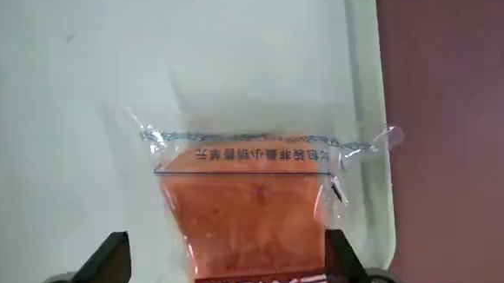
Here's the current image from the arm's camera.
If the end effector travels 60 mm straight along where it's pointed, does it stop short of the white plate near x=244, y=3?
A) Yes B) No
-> B
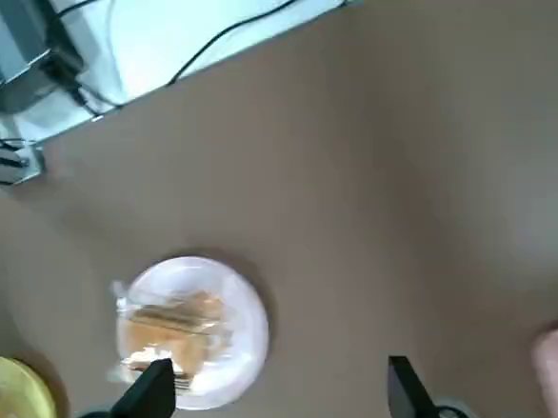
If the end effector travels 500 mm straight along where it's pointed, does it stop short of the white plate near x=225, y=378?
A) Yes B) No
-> B
